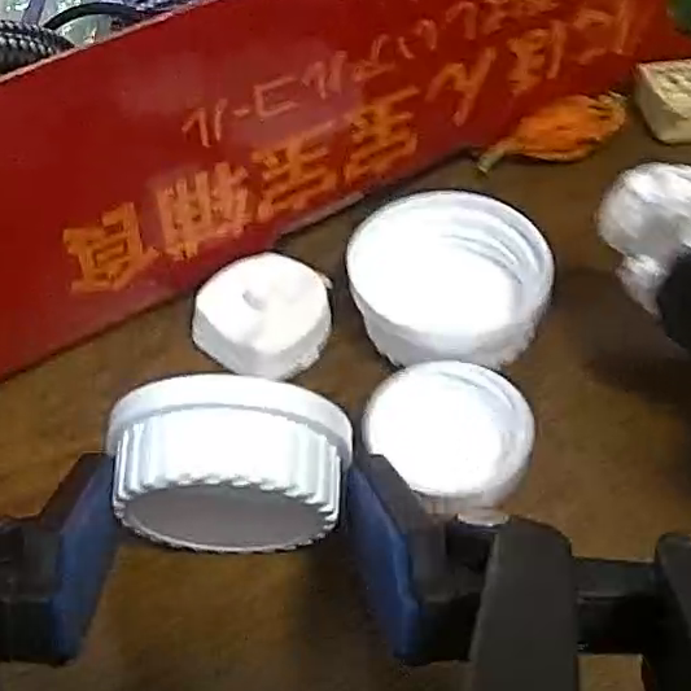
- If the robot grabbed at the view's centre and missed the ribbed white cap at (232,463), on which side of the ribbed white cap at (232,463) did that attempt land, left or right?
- right
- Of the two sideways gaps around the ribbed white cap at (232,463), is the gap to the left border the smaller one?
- yes
